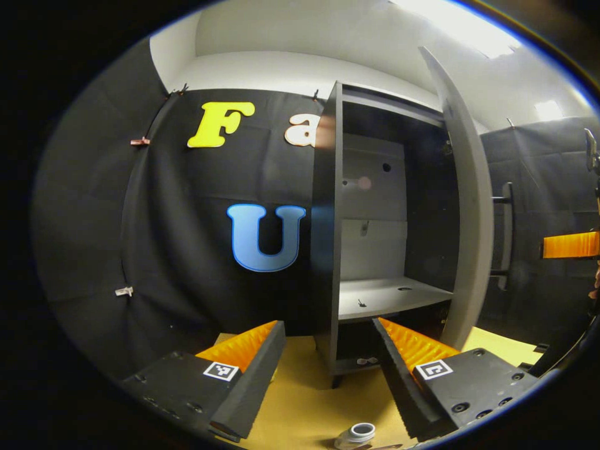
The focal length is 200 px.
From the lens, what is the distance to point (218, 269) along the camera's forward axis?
747 mm

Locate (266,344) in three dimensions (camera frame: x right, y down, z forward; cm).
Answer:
(-2.5, 9.0, 11.1)

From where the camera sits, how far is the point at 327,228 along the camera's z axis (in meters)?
0.416

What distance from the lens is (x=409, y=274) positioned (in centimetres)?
65.0

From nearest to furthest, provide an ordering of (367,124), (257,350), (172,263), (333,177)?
(257,350) < (333,177) < (367,124) < (172,263)

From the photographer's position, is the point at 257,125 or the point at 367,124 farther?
the point at 257,125

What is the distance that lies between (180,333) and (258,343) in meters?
0.941

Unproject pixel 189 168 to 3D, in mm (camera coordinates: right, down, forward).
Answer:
(-483, -273, 739)

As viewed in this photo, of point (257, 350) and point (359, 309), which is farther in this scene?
point (359, 309)

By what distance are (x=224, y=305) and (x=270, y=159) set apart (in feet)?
2.421

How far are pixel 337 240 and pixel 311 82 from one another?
1.187 meters

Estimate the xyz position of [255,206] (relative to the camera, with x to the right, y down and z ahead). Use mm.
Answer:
(-182, -84, 793)

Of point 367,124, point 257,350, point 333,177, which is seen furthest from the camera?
point 367,124

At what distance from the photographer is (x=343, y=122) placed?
0.579 meters

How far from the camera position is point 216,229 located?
0.756 meters

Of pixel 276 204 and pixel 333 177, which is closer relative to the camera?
pixel 333 177

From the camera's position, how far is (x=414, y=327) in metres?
0.536

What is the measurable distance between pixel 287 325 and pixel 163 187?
2.837ft

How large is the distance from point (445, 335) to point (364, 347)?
0.252 m

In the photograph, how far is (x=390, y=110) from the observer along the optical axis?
1.407 feet

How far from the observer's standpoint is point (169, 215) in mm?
712

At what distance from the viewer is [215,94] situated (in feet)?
2.546

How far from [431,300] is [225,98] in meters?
1.272
